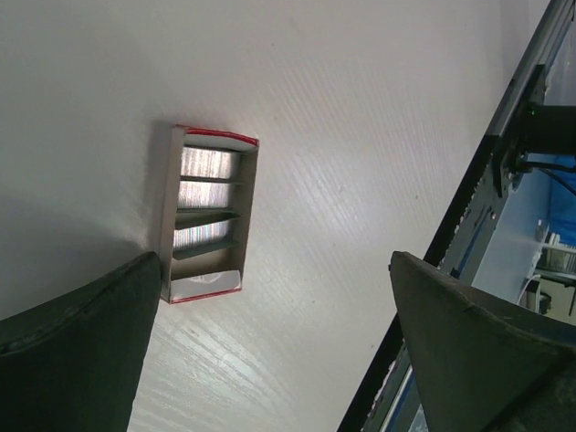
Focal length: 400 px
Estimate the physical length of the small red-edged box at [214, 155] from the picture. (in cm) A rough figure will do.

Roughly 7 cm.

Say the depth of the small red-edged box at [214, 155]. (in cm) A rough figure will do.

Roughly 16 cm.

